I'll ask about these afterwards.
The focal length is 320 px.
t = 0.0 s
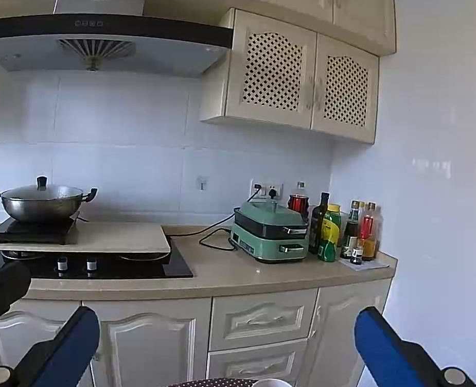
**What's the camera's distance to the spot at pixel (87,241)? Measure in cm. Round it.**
Around 98 centimetres.

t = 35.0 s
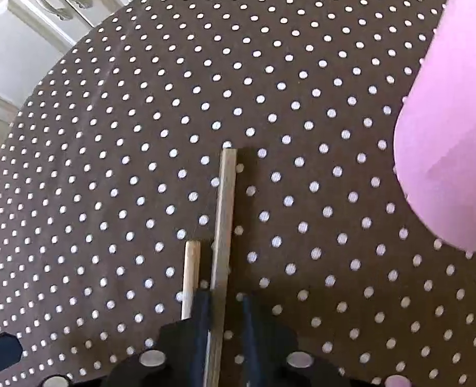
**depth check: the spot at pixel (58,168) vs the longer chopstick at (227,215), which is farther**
The spot at pixel (58,168) sits farther back.

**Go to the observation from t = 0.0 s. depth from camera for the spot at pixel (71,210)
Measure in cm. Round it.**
About 98 centimetres from the camera.

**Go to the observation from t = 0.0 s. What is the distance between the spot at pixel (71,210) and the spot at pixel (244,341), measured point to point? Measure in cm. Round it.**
Around 75 centimetres.

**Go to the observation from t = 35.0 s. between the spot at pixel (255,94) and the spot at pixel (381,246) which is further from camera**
the spot at pixel (255,94)

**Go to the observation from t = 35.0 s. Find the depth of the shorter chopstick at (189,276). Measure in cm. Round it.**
I'd estimate 12 centimetres.

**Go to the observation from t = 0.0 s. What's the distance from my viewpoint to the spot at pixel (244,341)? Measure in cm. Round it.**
102 centimetres from the camera.

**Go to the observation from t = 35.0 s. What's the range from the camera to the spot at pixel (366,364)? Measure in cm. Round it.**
Looks like 10 centimetres.

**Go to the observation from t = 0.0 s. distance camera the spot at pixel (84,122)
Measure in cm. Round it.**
Close to 124 centimetres.

